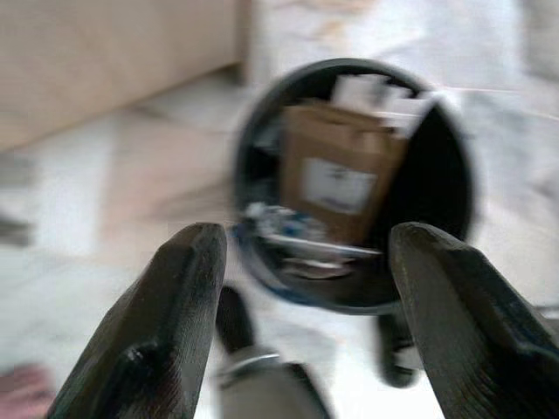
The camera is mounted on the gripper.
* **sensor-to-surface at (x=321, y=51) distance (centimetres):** 73
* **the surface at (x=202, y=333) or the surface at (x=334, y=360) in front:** surface at (x=202, y=333)
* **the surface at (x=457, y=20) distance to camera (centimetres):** 81
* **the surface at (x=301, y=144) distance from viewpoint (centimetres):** 46
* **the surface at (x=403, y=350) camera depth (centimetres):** 63
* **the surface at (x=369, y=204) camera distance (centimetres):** 52
